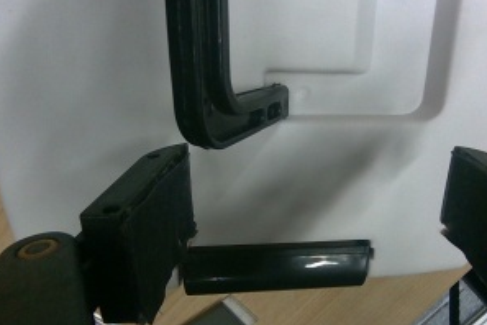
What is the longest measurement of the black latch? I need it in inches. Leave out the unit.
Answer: 2.7
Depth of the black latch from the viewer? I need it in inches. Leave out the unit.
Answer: 5.0
